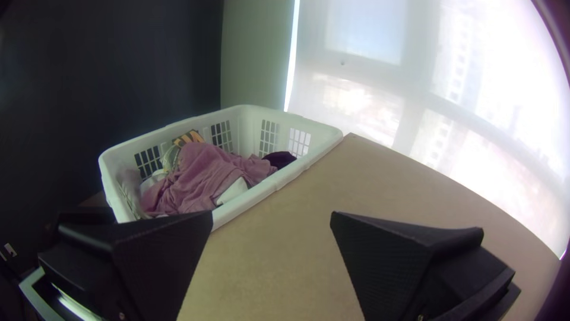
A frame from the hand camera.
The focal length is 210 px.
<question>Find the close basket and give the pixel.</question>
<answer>(276, 185)</answer>
